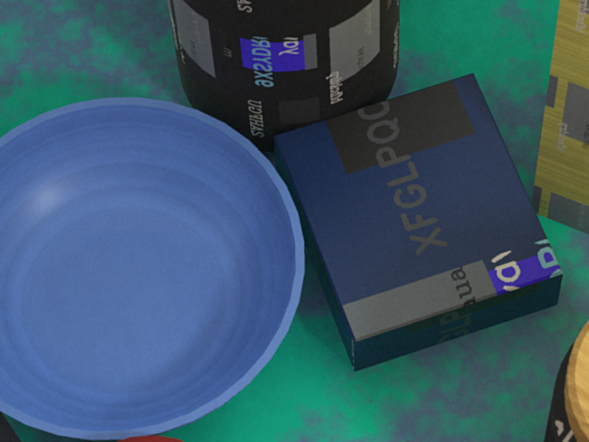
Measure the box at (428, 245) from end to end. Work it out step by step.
True span ~ 8.7 cm
Opposite edges: (374, 104), (463, 335)
Span in the image = sqrt((463 - 374)**2 + (335 - 104)**2) = 248 px
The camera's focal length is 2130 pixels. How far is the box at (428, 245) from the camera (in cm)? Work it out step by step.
Depth = focal length * true span / span in the image = 2130 * 8.7 / 248 = 74.7 cm
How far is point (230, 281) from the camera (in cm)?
74.2
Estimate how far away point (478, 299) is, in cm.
71.3
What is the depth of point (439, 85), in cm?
75.1
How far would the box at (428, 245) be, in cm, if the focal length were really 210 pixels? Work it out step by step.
Depth = focal length * true span / span in the image = 210 * 8.7 / 248 = 7.4 cm
